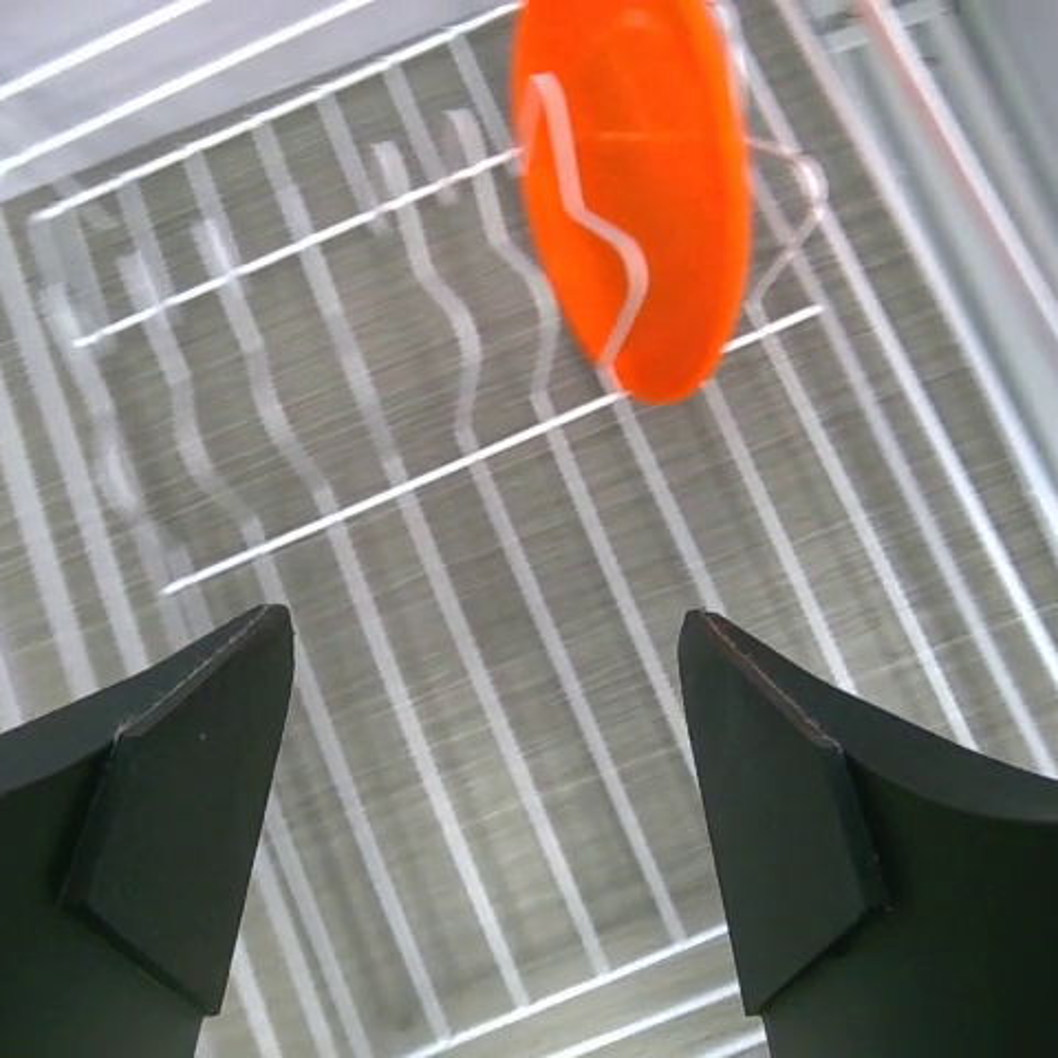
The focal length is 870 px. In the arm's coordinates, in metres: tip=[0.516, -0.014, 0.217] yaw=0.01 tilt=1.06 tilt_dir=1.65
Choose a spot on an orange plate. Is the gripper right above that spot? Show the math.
Orange plate: at (638, 65)
Spot straight below the gripper: (549, 663)
Offset right in the picture ≈ 0.033 m
Offset up in the picture ≈ 0.162 m
Picture right, in the arm's axes = (cos(yaw), sin(yaw)) = (cos(0.01), sin(0.01)) = (1.000, 0.010)
Picture up, in the arm's axes = (-sin(yaw), cos(yaw)) = (-0.010, 1.000)
Move = offset right × picture right + offset up × picture up = 0.033 × (1.000, 0.010) + 0.162 × (-0.010, 1.000) = (0.031, 0.162) m
Goal = tip + move = (0.516, -0.014) + (0.031, 0.162) = (0.547, 0.148) m
Length of the move = √(0.031² + 0.162²) = 0.165 m
Lined up (within 0.02 m)? 0.165 ≥ 0.02, so no
